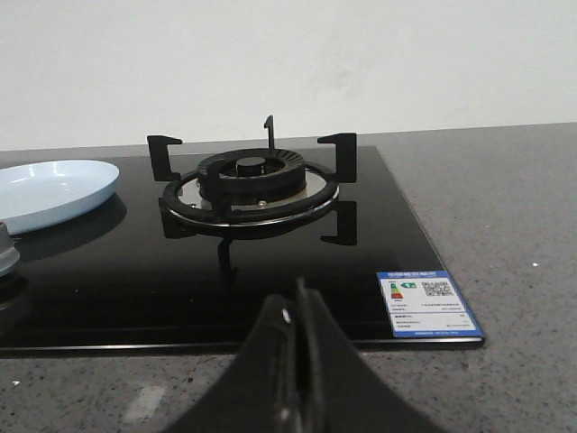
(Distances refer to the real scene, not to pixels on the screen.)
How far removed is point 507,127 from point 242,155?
451 millimetres

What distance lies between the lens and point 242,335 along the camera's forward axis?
0.818 feet

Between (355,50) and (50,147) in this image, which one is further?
(50,147)

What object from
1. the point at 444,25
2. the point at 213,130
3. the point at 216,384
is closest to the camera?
the point at 216,384

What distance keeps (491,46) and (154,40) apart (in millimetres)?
502

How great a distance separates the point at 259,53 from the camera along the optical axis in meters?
0.675

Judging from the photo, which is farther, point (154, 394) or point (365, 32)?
point (365, 32)

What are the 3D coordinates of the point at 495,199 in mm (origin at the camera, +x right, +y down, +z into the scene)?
(202, -6, 430)

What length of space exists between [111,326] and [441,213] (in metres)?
0.289

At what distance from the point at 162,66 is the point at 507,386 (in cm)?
63.4

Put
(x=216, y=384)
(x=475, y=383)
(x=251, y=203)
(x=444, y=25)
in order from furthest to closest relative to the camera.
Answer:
(x=444, y=25), (x=251, y=203), (x=475, y=383), (x=216, y=384)

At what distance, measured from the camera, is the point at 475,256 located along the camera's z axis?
1.080 feet

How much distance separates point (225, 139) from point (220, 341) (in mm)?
524

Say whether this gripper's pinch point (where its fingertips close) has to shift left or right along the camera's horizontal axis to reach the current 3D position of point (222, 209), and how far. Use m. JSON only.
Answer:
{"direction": "left", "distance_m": 0.059}

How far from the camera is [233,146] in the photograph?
27.22 inches

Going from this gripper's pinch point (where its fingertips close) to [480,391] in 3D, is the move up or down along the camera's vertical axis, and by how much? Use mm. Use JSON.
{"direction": "down", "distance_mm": 55}

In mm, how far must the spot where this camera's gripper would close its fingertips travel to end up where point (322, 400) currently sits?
48

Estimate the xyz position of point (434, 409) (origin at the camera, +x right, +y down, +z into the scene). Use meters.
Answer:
(0.067, 0.091, 0.202)

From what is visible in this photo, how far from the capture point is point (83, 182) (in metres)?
0.509

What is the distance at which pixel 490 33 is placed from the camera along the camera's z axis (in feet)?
2.149

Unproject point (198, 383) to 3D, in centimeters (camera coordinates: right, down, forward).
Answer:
(-4.3, 8.9, 22.4)

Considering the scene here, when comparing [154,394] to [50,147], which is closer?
[154,394]

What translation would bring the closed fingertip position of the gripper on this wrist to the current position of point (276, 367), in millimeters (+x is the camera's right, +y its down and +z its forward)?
(-5, -3, -38)

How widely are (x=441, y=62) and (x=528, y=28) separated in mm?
128

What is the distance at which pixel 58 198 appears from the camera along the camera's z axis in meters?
0.479

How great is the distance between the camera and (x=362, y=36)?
26.02 inches

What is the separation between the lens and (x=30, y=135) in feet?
2.427
